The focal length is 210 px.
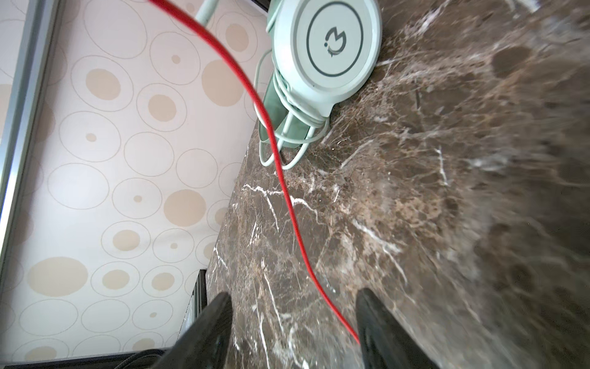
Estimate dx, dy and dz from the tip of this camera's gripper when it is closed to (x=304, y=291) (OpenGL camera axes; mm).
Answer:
(12, -54, -116)

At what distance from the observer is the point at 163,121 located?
0.510 metres

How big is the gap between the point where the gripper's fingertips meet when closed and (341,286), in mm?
93

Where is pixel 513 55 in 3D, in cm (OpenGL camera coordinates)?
(12.1, 6.5, -11.4)

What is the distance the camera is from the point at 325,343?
0.173 metres

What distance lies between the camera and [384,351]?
64mm

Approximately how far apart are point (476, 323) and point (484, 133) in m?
0.092

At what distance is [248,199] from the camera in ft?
1.418

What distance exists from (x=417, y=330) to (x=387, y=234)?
0.054 meters

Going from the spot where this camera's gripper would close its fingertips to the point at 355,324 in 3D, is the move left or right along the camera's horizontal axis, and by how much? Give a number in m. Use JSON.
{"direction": "right", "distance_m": 0.046}

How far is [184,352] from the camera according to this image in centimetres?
6.0

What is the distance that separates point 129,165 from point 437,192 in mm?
620

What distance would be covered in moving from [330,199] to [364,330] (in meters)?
0.137

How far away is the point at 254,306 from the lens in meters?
0.292

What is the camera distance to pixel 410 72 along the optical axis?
6.65 inches

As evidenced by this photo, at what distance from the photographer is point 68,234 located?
1.609 ft

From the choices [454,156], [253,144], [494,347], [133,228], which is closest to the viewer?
[494,347]

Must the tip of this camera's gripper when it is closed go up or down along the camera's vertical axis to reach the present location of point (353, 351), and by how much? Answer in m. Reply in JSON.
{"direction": "down", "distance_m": 0.064}

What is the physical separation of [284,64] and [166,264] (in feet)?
2.111

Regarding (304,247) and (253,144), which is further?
(253,144)

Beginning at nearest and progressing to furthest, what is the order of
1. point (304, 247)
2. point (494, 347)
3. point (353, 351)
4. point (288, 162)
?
point (494, 347) < point (353, 351) < point (304, 247) < point (288, 162)

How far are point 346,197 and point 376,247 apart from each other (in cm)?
5.2

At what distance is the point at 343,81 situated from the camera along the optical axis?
19.3cm

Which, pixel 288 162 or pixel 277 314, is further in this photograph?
pixel 288 162

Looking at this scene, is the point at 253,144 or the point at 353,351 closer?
the point at 353,351

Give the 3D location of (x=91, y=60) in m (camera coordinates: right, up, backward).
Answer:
(-0.424, 0.237, -0.430)

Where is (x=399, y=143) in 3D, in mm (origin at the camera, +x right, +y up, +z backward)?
(81, 28, -161)
